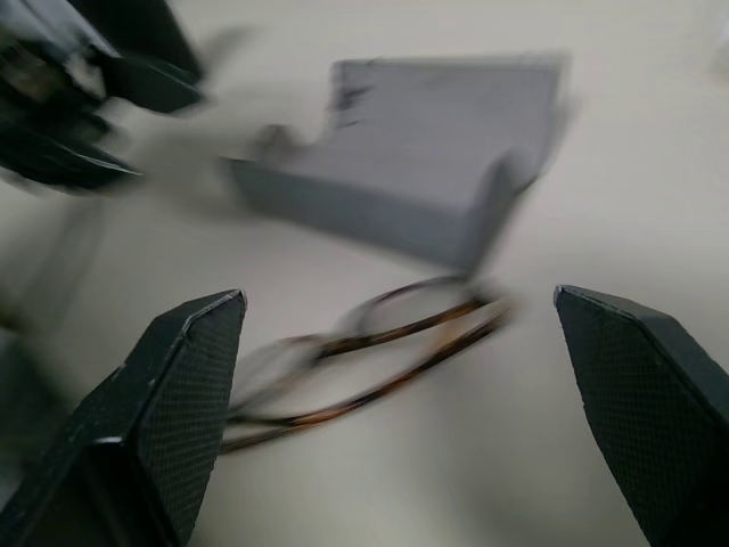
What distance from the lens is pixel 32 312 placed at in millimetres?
280

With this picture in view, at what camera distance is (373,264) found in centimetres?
21.7

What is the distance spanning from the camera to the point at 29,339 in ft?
0.872

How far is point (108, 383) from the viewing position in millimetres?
63

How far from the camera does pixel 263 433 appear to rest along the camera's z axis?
181 millimetres

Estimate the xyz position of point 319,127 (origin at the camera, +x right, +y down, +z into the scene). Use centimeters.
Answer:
(-2.9, -10.1, 31.0)

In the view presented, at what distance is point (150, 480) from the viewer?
58mm

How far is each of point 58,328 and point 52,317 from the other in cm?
1.4

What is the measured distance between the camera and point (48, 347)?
0.839 feet

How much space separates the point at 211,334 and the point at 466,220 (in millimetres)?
120

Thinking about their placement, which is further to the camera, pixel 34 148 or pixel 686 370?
pixel 34 148

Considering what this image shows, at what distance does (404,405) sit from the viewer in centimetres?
17.0

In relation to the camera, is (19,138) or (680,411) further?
(19,138)

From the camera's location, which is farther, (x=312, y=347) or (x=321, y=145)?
(x=321, y=145)

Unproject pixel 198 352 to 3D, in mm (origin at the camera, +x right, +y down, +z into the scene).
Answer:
(-27, 13, 75)

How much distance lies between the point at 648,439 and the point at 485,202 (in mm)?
127
